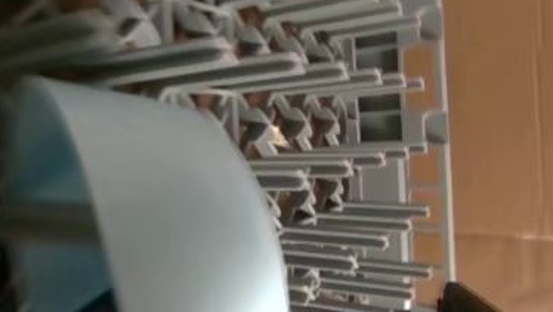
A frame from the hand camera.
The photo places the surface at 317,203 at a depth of 15.7 inches.
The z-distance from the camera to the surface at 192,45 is 6.9 inches.
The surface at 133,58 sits 7.6 inches from the camera.
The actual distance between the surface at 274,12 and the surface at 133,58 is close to 6.9 inches.
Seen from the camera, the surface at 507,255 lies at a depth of 22.2 inches.
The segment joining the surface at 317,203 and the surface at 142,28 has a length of 8.5 inches.
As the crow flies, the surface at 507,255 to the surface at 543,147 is 5.2 inches.
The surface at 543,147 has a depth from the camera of 20.7 inches.
